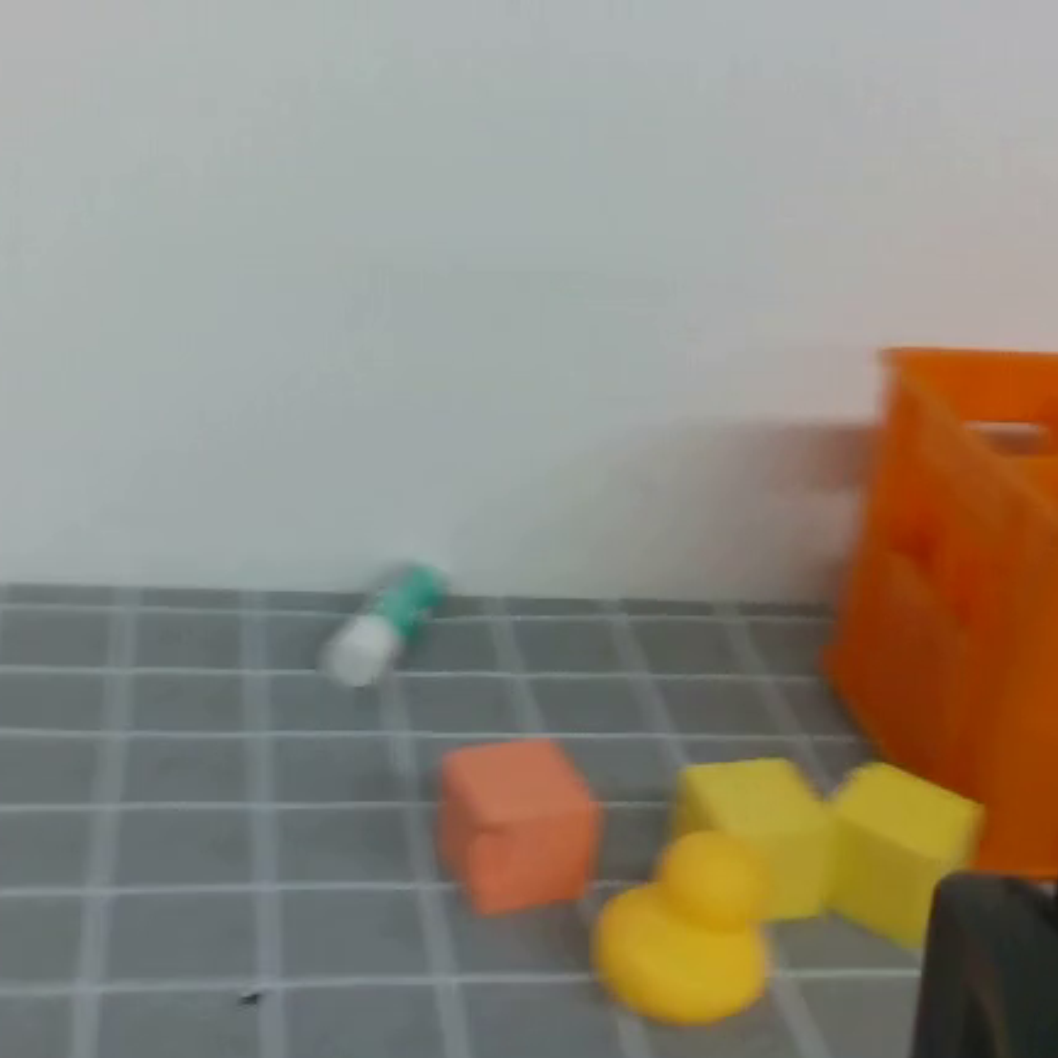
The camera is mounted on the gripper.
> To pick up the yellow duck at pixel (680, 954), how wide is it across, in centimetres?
4.9 cm.
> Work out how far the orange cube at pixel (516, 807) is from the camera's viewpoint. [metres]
0.457 m.
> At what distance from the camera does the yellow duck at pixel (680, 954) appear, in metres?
0.430 m.
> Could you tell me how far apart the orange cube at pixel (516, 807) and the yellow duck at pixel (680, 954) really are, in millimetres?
66 mm.
